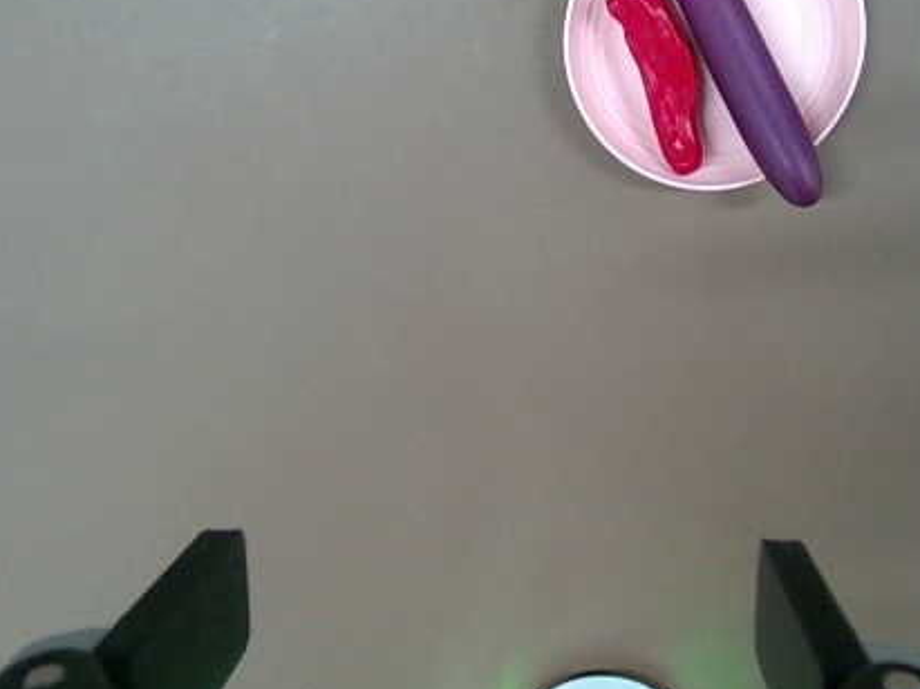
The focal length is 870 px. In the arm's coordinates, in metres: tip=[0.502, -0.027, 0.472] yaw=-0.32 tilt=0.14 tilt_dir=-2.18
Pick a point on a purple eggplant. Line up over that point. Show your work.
Purple eggplant: at (733, 45)
Going straight down, the gripper lands at: (569, 200)
Offset right in the picture ≈ 0.106 m
Offset up in the picture ≈ 0.106 m
Picture right, in the arm's axes = (cos(yaw), sin(yaw)) = (cos(-0.32), sin(-0.32)) = (0.949, -0.315)
Picture up, in the arm's axes = (-sin(yaw), cos(yaw)) = (0.315, 0.949)
Move = offset right * picture right + offset up * picture up = 0.106 * (0.949, -0.315) + 0.106 * (0.315, 0.949) = (0.134, 0.067) m
New position = tip + move = (0.502, -0.027) + (0.134, 0.067) = (0.636, 0.040) m
Distance to move = sqrt(0.134^2 + 0.067^2) = 0.150 m
Lined up already (within 0.02 m)? 0.150 >= 0.02, so no
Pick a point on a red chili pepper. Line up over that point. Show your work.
Red chili pepper: at (656, 39)
Going straight down, the gripper lands at: (569, 200)
Offset right in the picture ≈ 0.060 m
Offset up in the picture ≈ 0.112 m
Picture right, in the arm's axes = (cos(yaw), sin(yaw)) = (cos(-0.32), sin(-0.32)) = (0.949, -0.315)
Picture up, in the arm's axes = (-sin(yaw), cos(yaw)) = (0.315, 0.949)
Move = offset right * picture right + offset up * picture up = 0.060 * (0.949, -0.315) + 0.112 * (0.315, 0.949) = (0.092, 0.087) m
New position = tip + move = (0.502, -0.027) + (0.092, 0.087) = (0.594, 0.060) m
Distance to move = sqrt(0.092^2 + 0.087^2) = 0.127 m
Lined up already (within 0.02 m)? 0.127 >= 0.02, so no
